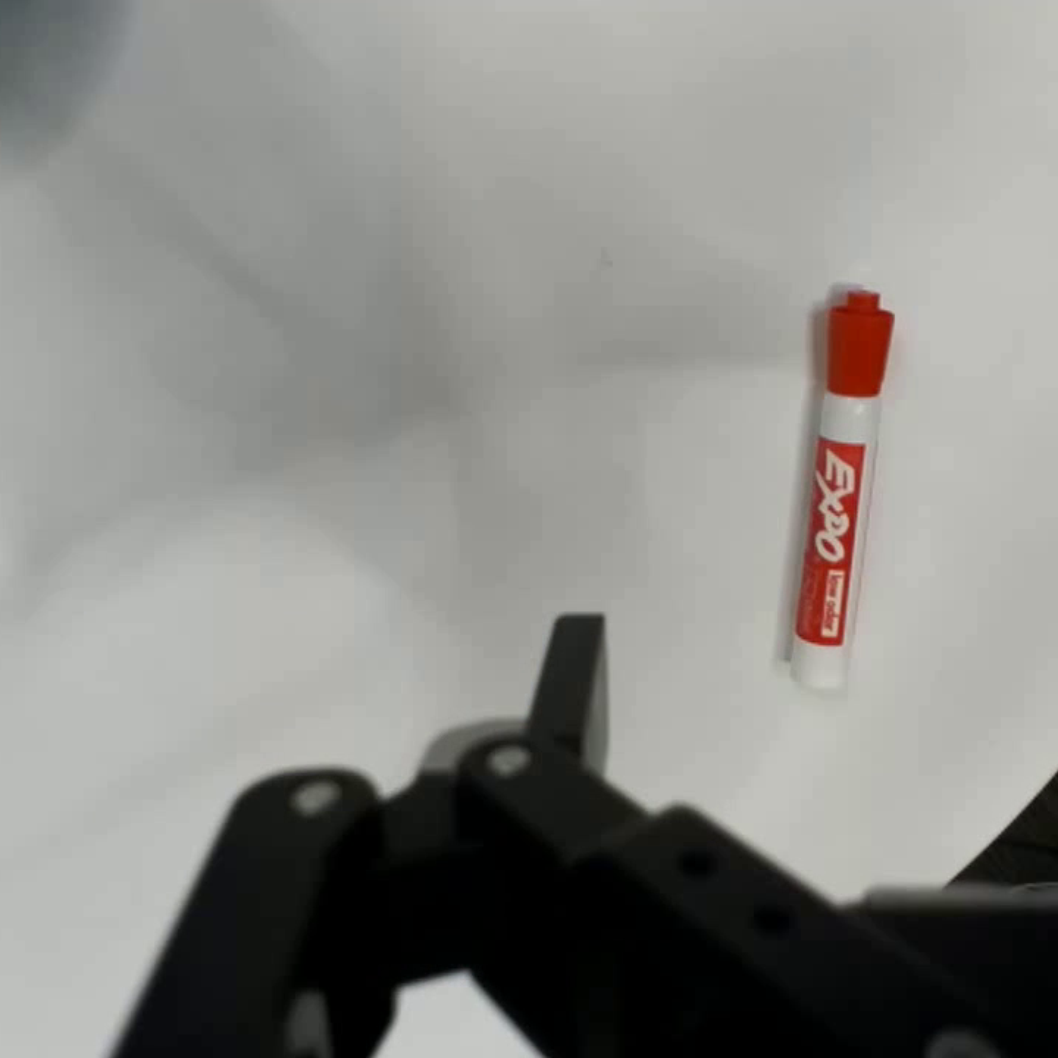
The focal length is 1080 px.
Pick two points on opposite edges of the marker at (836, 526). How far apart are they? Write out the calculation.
True size ≈ 12.6 cm
Edge pixels: (818, 688), (864, 291)
Size in pixels = √((864 - 818)² + (688 - 291)²) = 400 px
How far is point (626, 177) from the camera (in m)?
0.290
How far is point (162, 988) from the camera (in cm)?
8.4
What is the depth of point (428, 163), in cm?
28.4
